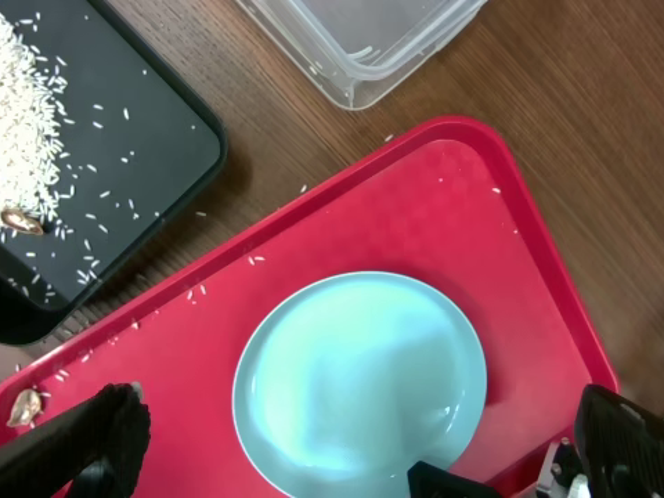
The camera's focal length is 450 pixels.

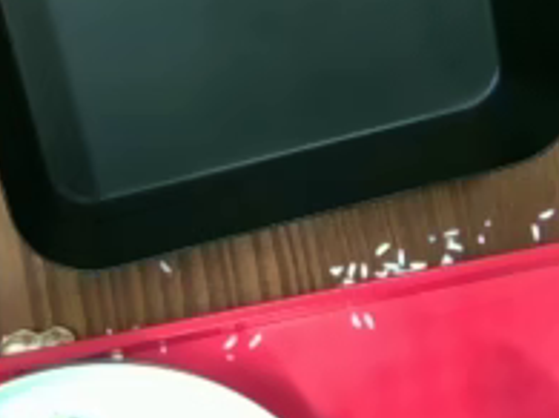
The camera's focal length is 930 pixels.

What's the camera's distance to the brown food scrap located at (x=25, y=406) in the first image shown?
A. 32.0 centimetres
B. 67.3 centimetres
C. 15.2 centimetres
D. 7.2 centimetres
A
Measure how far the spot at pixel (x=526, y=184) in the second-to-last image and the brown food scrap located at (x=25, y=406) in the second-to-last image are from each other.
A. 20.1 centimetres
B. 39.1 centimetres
B
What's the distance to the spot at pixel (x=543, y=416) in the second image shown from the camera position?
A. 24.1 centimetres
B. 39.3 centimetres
B
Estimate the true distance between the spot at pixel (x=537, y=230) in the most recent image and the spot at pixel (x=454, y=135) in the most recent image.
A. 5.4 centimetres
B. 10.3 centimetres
A
